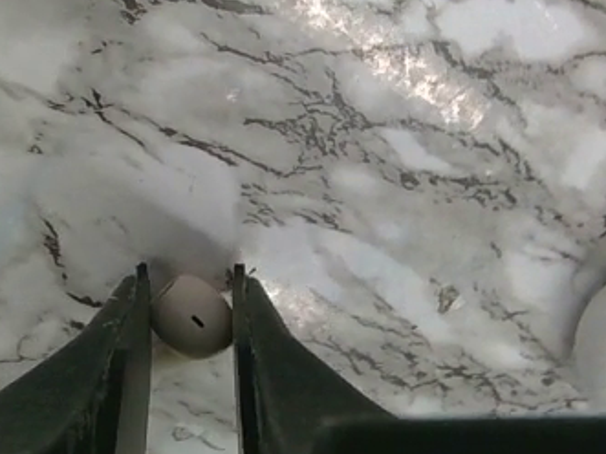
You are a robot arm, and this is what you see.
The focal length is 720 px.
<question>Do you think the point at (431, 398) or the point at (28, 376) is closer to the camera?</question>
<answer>The point at (28, 376)</answer>
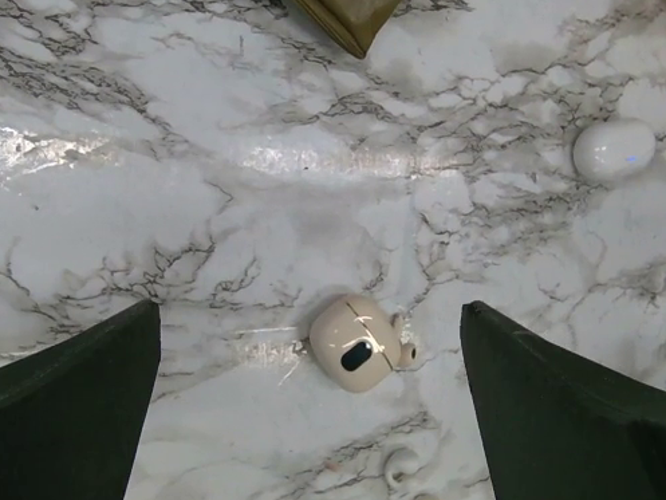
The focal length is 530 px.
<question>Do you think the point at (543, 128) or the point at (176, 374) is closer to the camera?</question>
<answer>The point at (176, 374)</answer>
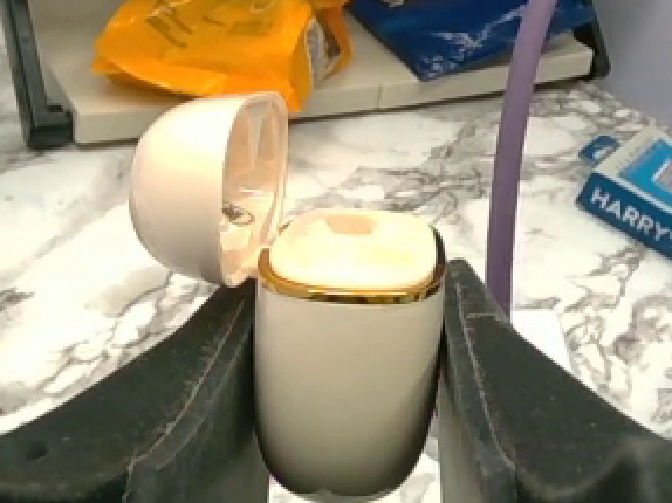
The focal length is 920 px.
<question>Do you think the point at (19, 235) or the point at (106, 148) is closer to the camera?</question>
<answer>The point at (19, 235)</answer>
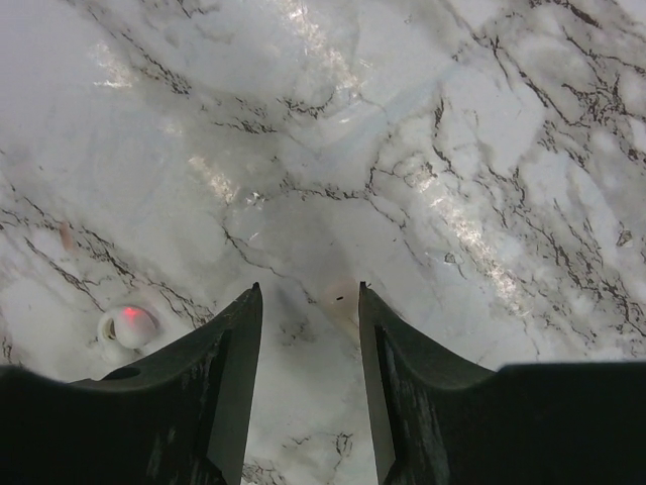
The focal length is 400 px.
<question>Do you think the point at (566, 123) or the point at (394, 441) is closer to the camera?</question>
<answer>The point at (394, 441)</answer>
